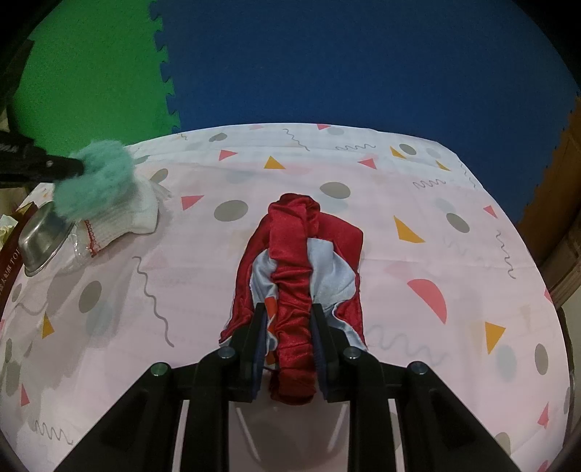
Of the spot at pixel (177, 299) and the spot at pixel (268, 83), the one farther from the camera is the spot at pixel (268, 83).
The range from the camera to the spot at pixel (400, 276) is 148 millimeters.
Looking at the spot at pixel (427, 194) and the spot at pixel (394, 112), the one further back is the spot at pixel (394, 112).
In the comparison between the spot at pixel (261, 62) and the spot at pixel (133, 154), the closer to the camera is the spot at pixel (261, 62).
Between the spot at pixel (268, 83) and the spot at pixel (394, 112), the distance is 234 millimeters.
